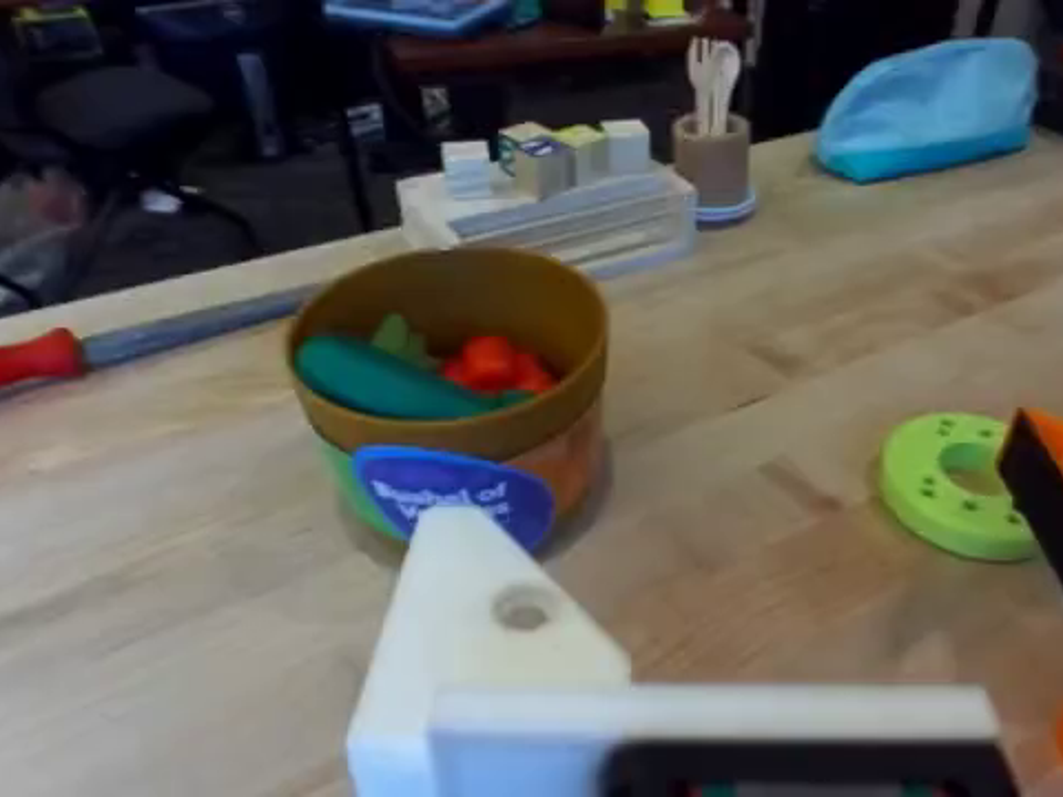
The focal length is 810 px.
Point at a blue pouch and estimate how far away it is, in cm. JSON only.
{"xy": [929, 111], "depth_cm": 69.9}
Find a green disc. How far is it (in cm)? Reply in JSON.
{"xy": [957, 512], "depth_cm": 36.9}
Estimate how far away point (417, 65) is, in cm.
136.5
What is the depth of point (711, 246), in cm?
60.7
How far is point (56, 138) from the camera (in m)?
1.96
